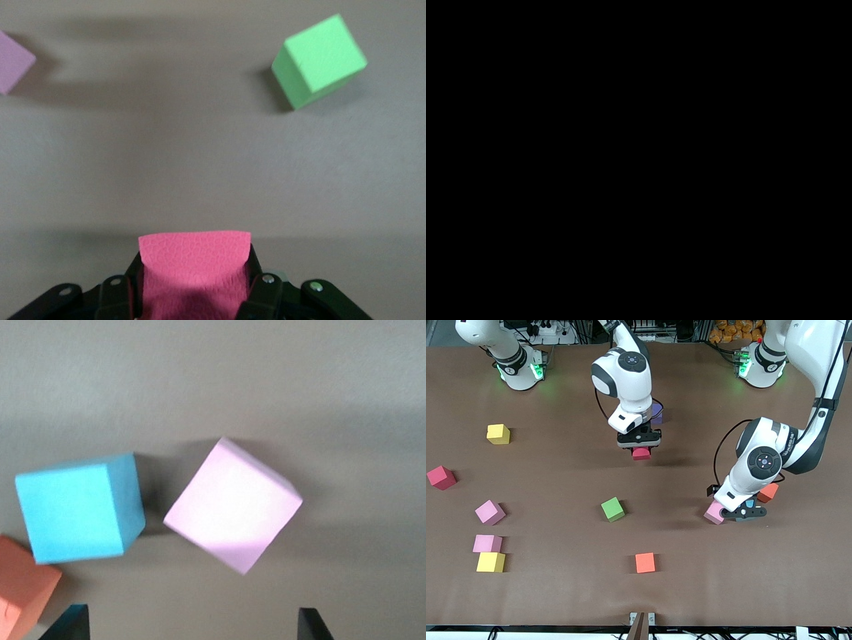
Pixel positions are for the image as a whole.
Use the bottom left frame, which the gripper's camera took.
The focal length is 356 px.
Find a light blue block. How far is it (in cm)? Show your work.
Pixel: (77, 508)
Edges: (24, 522), (142, 500)
Apparent span = √((142 - 24)² + (522 - 500)²) = 120 px
Actual span ≈ 8.0 cm
Distance = focal length · actual span / apparent span = 356 · 8.0 / 120 = 23.7 cm
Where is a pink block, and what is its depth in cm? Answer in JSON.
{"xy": [235, 504], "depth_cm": 21.4}
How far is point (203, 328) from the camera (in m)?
0.249
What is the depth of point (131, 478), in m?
0.260
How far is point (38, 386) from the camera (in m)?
0.265
